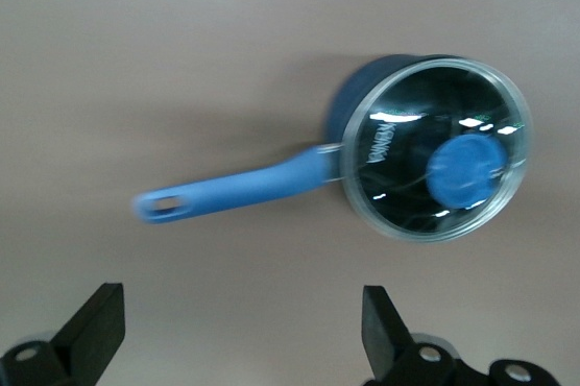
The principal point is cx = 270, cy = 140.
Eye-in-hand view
- Identify the lid and give its position relative to the camera as x, y, z in cm, using the axes x forward, y right, z up.
= [33.8, 14.0, 0.2]
- What translation, in cm, carries the fingertip point onto the blue knob? Express it along the camera axes: x forward, y right, z up.
= [15.7, 16.6, 4.1]
